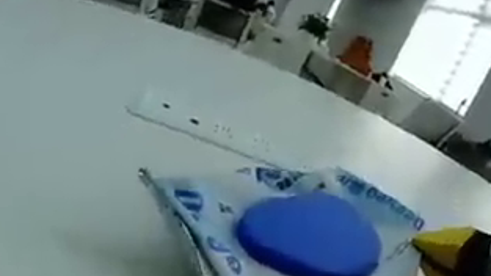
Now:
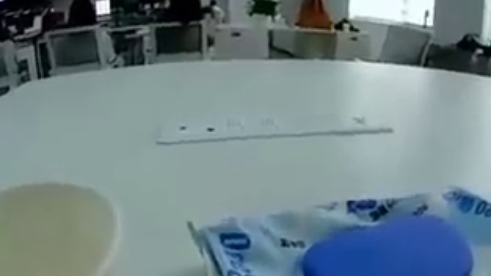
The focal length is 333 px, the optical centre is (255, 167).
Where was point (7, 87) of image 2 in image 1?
out of view
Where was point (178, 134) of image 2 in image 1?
[157, 110]
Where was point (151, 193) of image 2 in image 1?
[86, 167]
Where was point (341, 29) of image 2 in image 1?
[377, 80]
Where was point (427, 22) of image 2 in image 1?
[460, 111]
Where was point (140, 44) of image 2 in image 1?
[185, 9]
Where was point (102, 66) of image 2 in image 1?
[139, 12]
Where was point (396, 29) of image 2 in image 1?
[429, 104]
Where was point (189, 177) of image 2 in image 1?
[137, 167]
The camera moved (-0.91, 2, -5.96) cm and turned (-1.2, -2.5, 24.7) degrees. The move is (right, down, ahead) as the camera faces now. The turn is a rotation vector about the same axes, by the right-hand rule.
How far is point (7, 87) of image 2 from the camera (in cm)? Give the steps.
Match in image 1: out of view, so can't triangulate
Depth by eye: about 223.4 cm
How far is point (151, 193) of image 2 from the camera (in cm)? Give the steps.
Match in image 1: (86, 167)
Lens distortion: too large to triangulate
Depth by eye: about 27.1 cm
